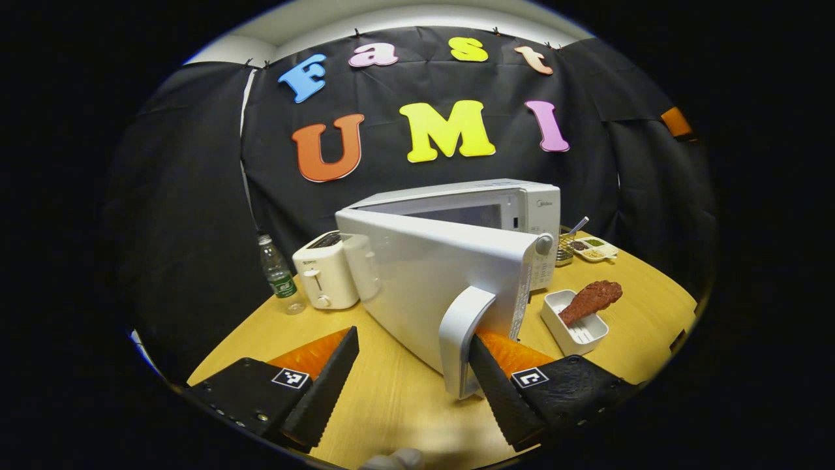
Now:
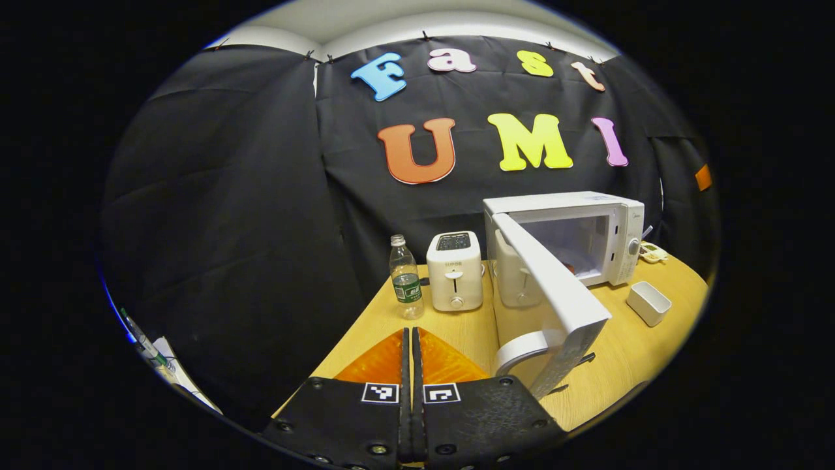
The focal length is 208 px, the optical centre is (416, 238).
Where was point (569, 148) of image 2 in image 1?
[493, 134]
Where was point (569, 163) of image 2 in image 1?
[490, 150]
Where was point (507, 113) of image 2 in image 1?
[423, 102]
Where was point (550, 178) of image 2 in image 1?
[466, 167]
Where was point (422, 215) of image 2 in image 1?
[329, 212]
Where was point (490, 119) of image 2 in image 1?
[402, 110]
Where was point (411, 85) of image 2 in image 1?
[329, 84]
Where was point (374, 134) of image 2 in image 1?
[289, 136]
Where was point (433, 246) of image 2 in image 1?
[309, 244]
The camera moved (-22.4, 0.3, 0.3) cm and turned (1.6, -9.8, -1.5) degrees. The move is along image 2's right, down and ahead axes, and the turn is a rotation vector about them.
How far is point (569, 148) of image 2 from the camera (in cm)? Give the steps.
Match in image 1: (493, 134)
Lens distortion: too large to triangulate
Depth by eye ≈ 64.6 cm
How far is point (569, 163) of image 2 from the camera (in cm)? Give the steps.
Match in image 1: (490, 150)
Lens distortion: too large to triangulate
Depth by eye ≈ 66.5 cm
